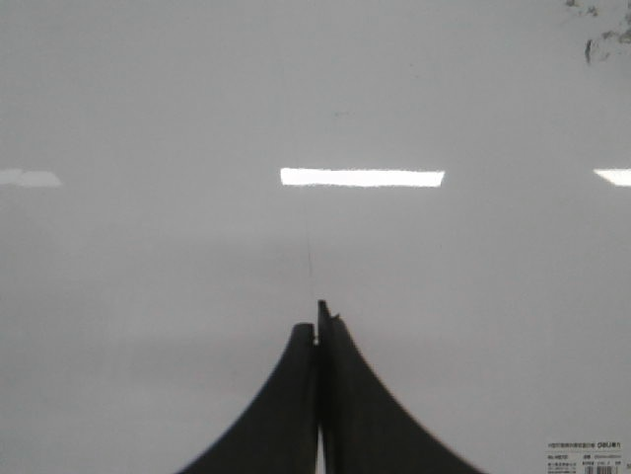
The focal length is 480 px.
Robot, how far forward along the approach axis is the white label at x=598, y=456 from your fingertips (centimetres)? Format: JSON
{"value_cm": 14.6}

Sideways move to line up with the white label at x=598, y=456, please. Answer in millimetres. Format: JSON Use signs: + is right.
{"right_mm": 180}

